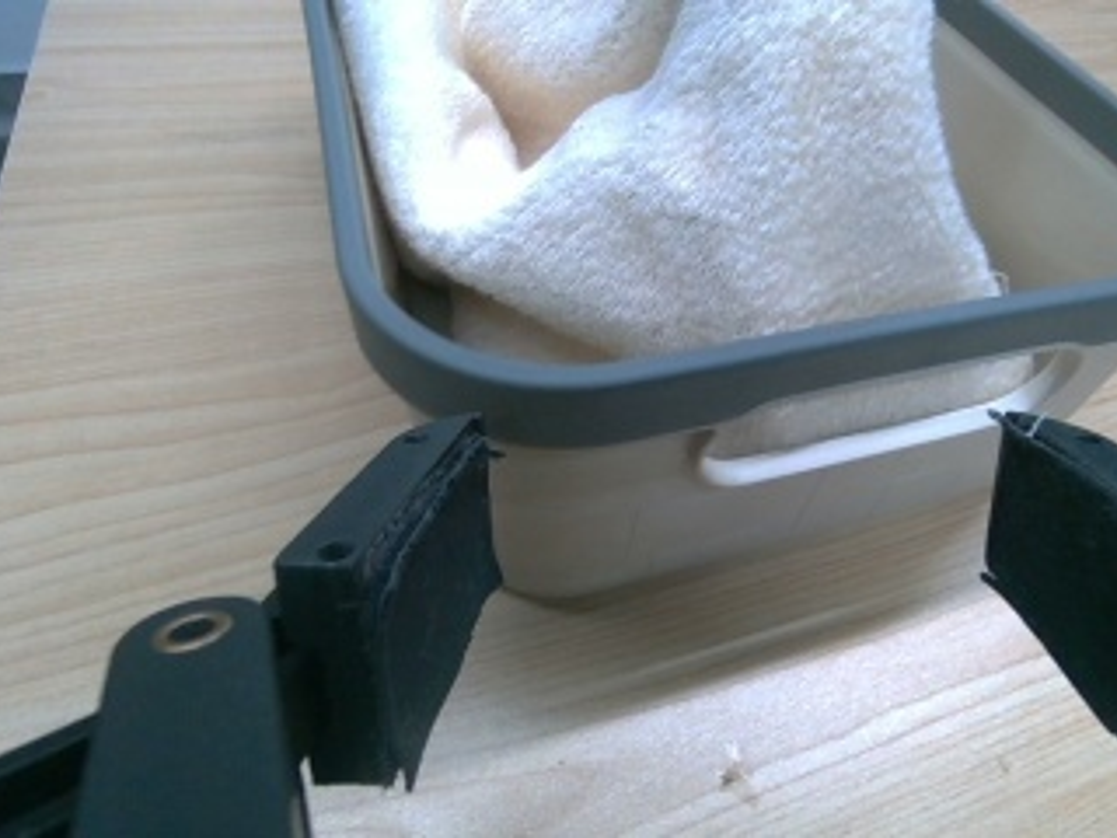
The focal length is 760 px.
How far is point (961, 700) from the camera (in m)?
0.183
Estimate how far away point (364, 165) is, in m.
0.166
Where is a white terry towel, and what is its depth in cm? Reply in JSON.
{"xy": [664, 183], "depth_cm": 13.3}
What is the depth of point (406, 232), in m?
0.154
